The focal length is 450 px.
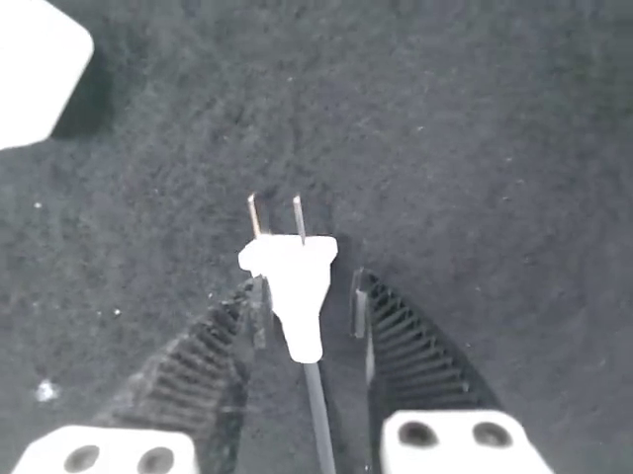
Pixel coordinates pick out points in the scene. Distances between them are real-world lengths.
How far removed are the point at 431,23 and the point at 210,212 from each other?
71mm

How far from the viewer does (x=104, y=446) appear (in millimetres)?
71

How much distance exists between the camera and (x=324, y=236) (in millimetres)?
121

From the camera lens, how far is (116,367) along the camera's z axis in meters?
0.13

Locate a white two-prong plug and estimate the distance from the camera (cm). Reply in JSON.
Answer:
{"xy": [290, 265], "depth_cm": 11.5}

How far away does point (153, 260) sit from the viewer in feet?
0.40

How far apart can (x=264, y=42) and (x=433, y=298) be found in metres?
0.08

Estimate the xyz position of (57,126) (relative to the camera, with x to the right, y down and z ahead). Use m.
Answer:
(-0.061, -0.025, 0.108)

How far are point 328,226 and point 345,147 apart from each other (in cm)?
2.1

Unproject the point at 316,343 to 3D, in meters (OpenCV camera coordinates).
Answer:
(0.001, 0.031, 0.122)

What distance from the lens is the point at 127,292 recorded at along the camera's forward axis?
123mm

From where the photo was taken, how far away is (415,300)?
129mm

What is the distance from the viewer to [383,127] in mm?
113

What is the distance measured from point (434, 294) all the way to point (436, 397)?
0.05m

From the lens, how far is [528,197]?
12.1cm

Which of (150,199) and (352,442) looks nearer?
(150,199)

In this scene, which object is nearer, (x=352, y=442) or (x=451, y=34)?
(x=451, y=34)
